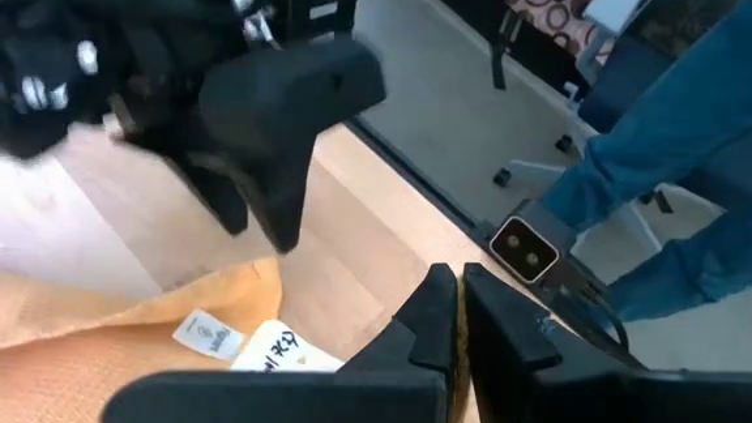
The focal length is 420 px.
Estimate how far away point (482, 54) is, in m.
2.039
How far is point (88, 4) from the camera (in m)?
0.145
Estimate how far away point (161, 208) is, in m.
0.281
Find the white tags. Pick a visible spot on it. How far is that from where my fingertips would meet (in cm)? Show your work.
Where the fingertips would meet: pixel (460, 291), depth ≈ 11.0 cm
White tags: pixel (209, 333), depth ≈ 23.1 cm
Ahead = object depth - fingertip depth = 23.1 - 11.0 = 12.1 cm
Right of the fingertips ≈ -12.7 cm
Down from the fingertips ≈ 4.5 cm
Straight-line distance = √(ahead² + right² + down²) = √(12.1² + (-12.7)² + 4.5²) = 18.1 cm
